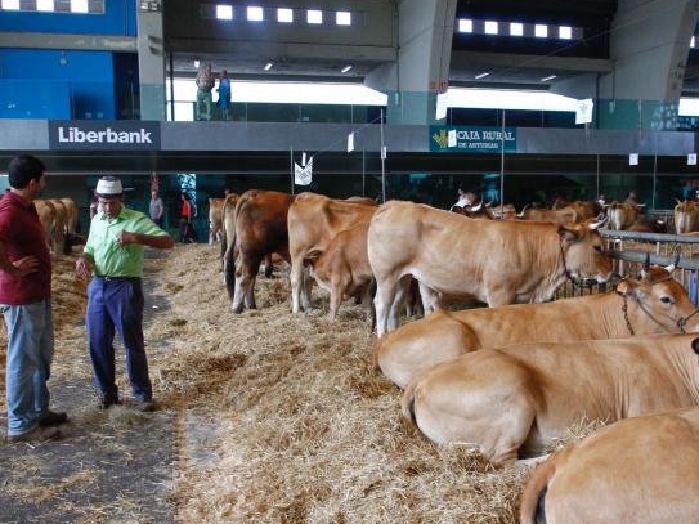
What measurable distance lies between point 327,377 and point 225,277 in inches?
211

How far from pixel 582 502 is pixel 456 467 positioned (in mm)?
1226

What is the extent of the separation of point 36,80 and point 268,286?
53.0 feet

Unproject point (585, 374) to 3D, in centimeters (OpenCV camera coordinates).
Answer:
(132, 63, 418)

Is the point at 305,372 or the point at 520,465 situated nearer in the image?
the point at 520,465

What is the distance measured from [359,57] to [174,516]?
26919mm

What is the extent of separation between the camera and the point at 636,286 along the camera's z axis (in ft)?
17.8

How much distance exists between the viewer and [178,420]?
5926 millimetres

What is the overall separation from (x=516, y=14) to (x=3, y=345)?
27217 mm

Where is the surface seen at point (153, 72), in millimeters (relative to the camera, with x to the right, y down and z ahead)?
(-6008, -5847, 24125)

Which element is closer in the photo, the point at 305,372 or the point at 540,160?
the point at 305,372

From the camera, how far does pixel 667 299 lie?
5293mm

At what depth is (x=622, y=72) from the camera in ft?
98.6

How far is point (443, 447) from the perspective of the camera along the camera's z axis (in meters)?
4.15

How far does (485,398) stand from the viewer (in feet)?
13.2

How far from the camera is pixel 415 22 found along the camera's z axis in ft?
88.9

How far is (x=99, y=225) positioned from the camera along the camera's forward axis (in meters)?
6.07

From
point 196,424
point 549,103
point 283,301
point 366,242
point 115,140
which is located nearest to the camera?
point 196,424

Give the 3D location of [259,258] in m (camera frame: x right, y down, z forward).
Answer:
(-1.26, -0.05, 10.93)

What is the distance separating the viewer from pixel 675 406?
4.10 metres

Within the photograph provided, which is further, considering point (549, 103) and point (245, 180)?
point (549, 103)

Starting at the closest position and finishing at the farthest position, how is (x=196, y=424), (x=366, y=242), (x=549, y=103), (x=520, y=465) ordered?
(x=520, y=465) → (x=196, y=424) → (x=366, y=242) → (x=549, y=103)

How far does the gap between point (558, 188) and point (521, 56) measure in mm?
8118
